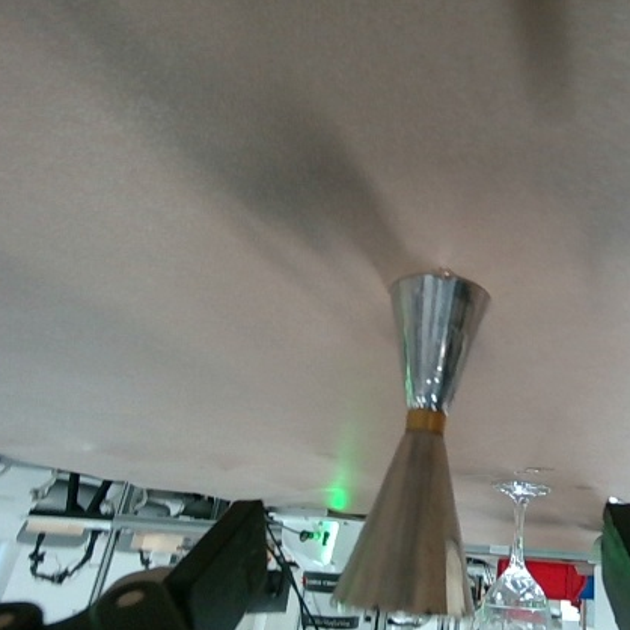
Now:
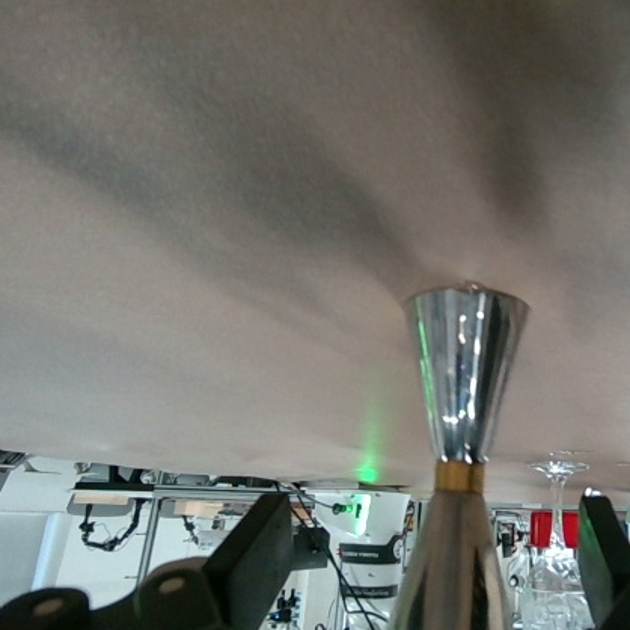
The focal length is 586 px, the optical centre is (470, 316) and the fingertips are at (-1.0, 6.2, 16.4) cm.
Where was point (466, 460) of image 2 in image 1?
[432, 408]
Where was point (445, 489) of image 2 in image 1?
[413, 429]
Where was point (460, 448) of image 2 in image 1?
[427, 401]
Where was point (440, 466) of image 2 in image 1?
[411, 413]
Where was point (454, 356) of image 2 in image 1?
[428, 328]
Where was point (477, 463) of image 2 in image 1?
[440, 413]
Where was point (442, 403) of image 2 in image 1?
[415, 367]
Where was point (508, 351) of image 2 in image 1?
[471, 330]
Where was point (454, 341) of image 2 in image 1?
[428, 316]
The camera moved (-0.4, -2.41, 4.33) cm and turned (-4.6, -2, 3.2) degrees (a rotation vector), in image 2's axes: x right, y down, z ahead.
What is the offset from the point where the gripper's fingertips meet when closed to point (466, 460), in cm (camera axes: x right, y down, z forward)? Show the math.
Same point in image 1: (432, 408)
Lens distortion: small
Without the rotation = (432, 408) rotated by (4.6, 2, -3.2) degrees = (457, 362)
Parallax in y = 362 - 460 = -98 px
Pixels from centre = 362 - 316 = 46 px
Depth = (focal length × move down - pixels from centre × move ahead) / parallax = (586 × (-2.41) - 46 × 4.33) / (-98) = (-1412.26 - 199.18) / (-98) = -1611.44 / (-98) = 16.4 cm
Right of the camera = (x - centre x) × depth / focal length = (466 - 470) × 16.4 / 586 = -0.1 cm
Down from the camera = (y - centre y) × depth / focal length = (460 - 316) × 16.4 / 586 = 4.0 cm
From the fingertips = (right, down, depth) - fingertips = (-0.1, 4.0, 16.4) - (-1.0, 6.2, 16.4) = (0.9, -2.2, 0.0) cm
Between the fingers? no
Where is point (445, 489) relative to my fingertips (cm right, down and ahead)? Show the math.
Same point in image 1: (413, 429)
Lens distortion: small
Without the rotation = (413, 429) rotated by (4.6, 2, -3.2) degrees = (439, 383)
Parallax in y = 383 - 489 = -106 px
Pixels from centre = 383 - 316 = 67 px
Depth = (focal length × move down - pixels from centre × move ahead) / parallax = (586 × (-2.41) - 67 × 4.33) / (-106) = (-1412.26 - 290.11) / (-106) = -1702.37 / (-106) = 16.1 cm
Right of the camera = (x - centre x) × depth / focal length = (445 - 470) × 16.1 / 586 = -0.7 cm
Down from the camera = (y - centre y) × depth / focal length = (489 - 316) × 16.1 / 586 = 4.8 cm
From the fingertips = (right, down, depth) - fingertips = (-0.7, 4.8, 16.1) - (-1.0, 6.2, 16.4) = (0.3, -1.4, -0.3) cm
Between the fingers? maybe
